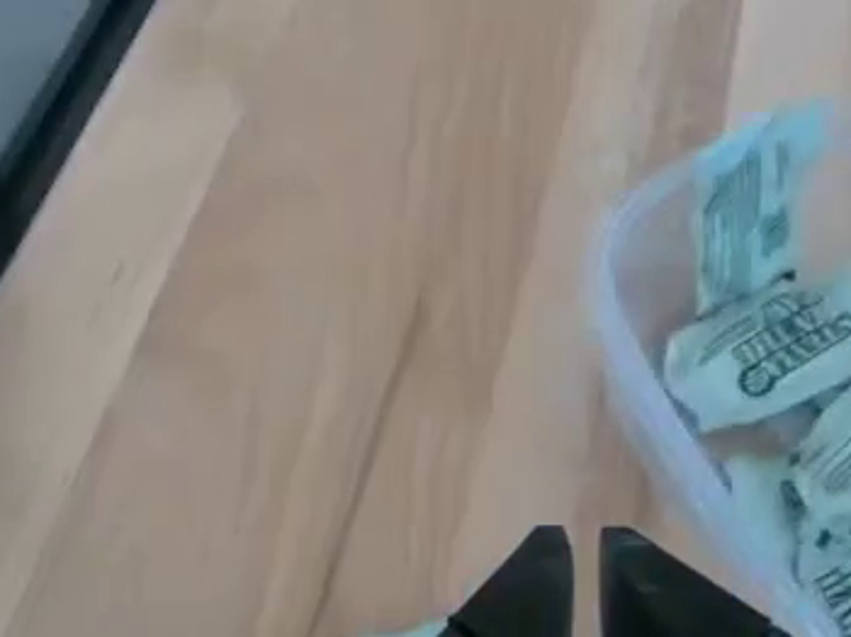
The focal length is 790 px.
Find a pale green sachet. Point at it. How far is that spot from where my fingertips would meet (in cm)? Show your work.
Where the fingertips would meet: pixel (580, 557), depth ≈ 10.9 cm
Pale green sachet: pixel (793, 336), depth ≈ 19.4 cm
Forward = object depth - fingertip depth = 19.4 - 10.9 = 8.5 cm
Right of the fingertips ≈ 6.1 cm
Down from the fingertips ≈ -4.0 cm
Total distance = sqrt(forward^2 + right^2 + down^2) = sqrt(8.5^2 + 6.1^2 + (-4.0)^2) = 11.2 cm
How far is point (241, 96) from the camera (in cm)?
23.1
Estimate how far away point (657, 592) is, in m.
0.083
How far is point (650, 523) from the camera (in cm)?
18.3
